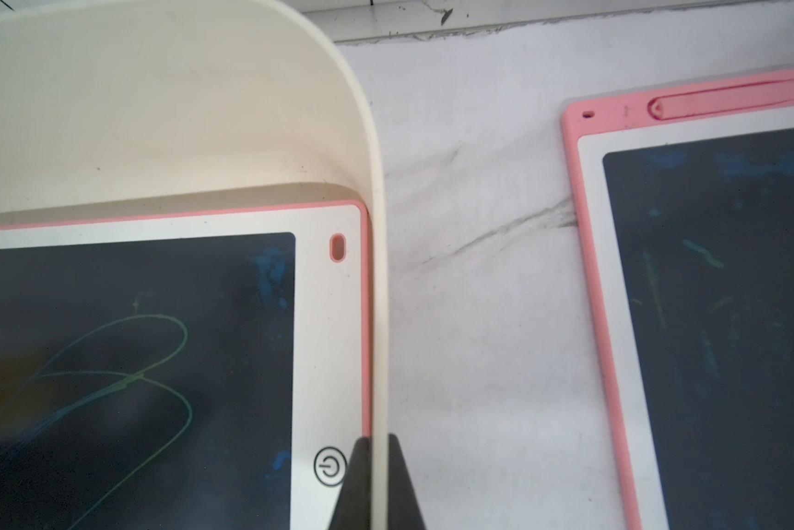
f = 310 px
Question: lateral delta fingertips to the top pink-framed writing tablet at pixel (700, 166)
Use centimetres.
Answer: 12.5 cm right

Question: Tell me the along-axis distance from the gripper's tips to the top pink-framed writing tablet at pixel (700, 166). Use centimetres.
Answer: about 6.3 cm

